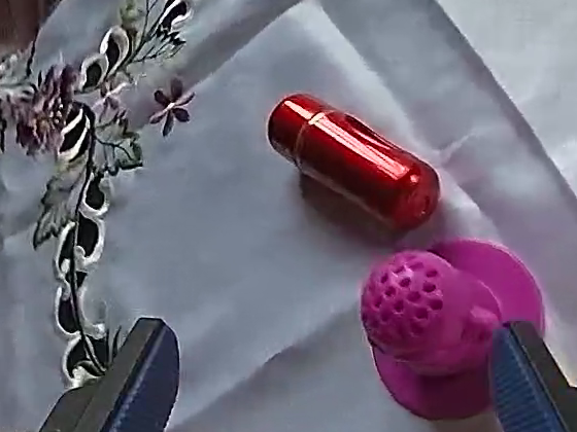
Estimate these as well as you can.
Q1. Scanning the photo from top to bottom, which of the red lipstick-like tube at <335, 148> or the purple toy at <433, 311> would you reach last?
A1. The purple toy

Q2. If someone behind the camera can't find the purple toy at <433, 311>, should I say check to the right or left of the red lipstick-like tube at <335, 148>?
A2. Right

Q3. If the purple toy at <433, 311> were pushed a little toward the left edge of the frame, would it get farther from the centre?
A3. No

